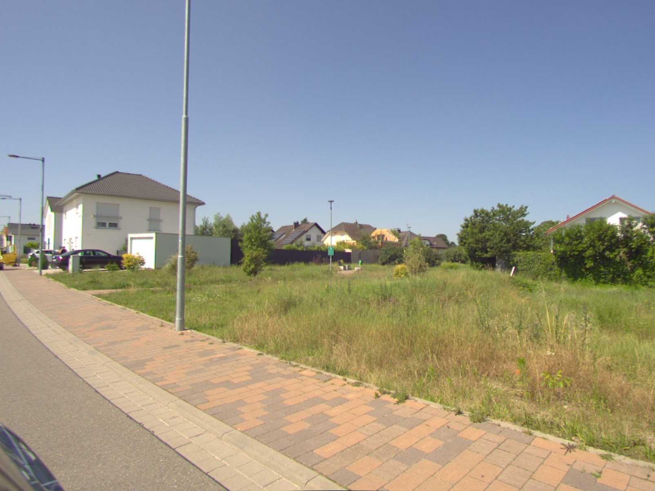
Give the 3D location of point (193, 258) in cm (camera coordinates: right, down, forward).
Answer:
(-886, 87, 2744)

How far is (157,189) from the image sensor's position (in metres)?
37.8

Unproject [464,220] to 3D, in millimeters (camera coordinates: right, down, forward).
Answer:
(13702, -2459, 40426)

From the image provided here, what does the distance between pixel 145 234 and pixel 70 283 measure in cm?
1882

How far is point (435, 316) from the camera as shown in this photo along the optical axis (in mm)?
12837

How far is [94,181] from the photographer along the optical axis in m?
34.7

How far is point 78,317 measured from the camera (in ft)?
29.5

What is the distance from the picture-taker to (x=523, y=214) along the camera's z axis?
125 ft

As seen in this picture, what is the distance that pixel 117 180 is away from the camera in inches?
1462

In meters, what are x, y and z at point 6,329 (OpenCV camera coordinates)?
(-6.00, 1.53, 7.85)

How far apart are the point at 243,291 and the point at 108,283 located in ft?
21.3

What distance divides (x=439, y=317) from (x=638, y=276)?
28152mm

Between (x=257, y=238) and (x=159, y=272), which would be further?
(x=257, y=238)

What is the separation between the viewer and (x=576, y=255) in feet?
108

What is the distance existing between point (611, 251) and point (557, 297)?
12.7 meters

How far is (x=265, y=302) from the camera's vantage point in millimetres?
10759

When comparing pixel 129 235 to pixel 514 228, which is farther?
pixel 514 228

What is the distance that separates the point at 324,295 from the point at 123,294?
20.3 ft

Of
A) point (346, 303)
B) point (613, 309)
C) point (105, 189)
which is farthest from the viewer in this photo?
point (105, 189)

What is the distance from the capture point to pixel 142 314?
9274 millimetres

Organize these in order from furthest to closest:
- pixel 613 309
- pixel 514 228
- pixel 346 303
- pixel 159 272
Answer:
1. pixel 514 228
2. pixel 159 272
3. pixel 613 309
4. pixel 346 303

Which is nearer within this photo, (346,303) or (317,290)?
(346,303)

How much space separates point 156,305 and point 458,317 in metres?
8.01
